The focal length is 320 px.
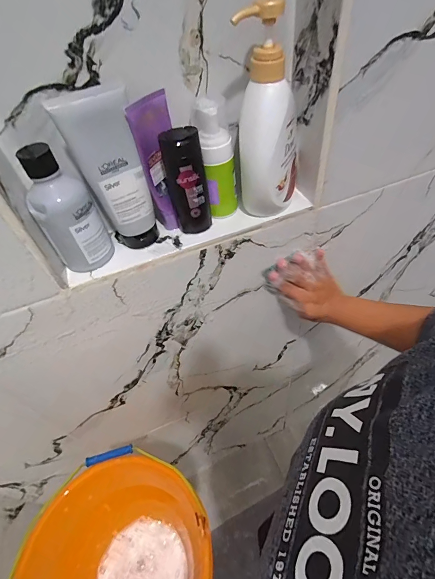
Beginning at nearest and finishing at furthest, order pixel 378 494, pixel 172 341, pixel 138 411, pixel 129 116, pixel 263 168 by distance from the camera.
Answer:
pixel 378 494 → pixel 129 116 → pixel 263 168 → pixel 172 341 → pixel 138 411

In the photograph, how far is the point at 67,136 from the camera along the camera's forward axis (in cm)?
31.8

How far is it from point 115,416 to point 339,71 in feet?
2.530

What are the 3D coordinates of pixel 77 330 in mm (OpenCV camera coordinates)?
(-191, 55, 453)

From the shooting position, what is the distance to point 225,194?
0.429 meters

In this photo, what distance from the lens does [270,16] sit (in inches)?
11.59

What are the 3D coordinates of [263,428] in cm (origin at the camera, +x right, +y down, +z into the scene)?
(16.8, 50.1, 117.3)

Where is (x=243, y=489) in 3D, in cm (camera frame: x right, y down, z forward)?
(9.3, 69.6, 114.0)

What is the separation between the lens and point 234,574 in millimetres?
1014

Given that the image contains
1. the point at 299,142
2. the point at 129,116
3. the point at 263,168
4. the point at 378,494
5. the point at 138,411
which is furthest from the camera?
the point at 138,411

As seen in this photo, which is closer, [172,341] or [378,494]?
[378,494]

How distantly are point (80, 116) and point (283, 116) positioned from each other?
211 mm

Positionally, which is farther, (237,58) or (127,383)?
(127,383)

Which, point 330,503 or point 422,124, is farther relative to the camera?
point 422,124

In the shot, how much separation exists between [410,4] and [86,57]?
2.098 feet

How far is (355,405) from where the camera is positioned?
0.891ft

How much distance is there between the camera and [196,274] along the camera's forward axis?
1.499ft

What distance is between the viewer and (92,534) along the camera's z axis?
0.538 m

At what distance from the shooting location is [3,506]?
73.3cm

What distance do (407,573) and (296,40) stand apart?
18.24 inches

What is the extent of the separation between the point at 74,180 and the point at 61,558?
20.92 inches

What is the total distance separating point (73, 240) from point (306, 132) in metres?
0.306

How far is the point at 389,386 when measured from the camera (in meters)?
0.263
